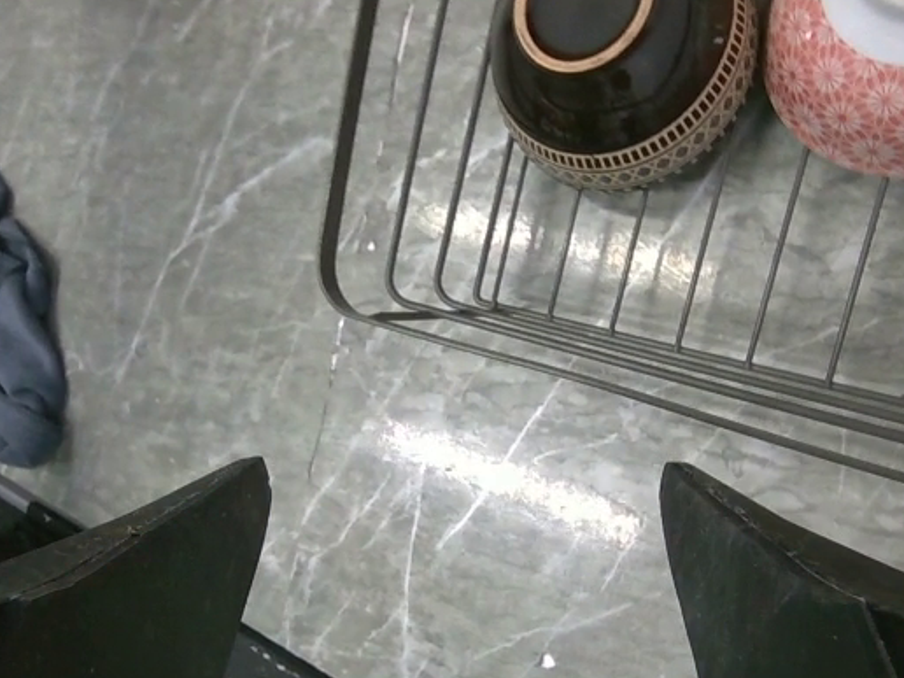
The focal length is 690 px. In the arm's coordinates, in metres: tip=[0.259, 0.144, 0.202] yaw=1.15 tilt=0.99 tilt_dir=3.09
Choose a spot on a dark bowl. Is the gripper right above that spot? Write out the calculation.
Dark bowl: pixel (621, 70)
Going straight down, the gripper lands at: (679, 436)
Offset right in the image ≈ 0.000 m
Offset up in the image ≈ 0.136 m
Image right, in the arm's axes = (cos(yaw), sin(yaw)) = (cos(1.15), sin(1.15)) = (0.408, 0.913)
Image up, in the arm's axes = (-sin(yaw), cos(yaw)) = (-0.913, 0.408)
Move = offset right × image right + offset up × image up = 0.000 × (0.408, 0.913) + 0.136 × (-0.913, 0.408) = (-0.124, 0.055) m
Goal = tip + move = (0.259, 0.144) + (-0.124, 0.055) = (0.135, 0.199) m
Distance to move = √((-0.124)² + 0.055²) = 0.136 m
Lined up (within 0.02 m)? 0.136 ≥ 0.02, so no
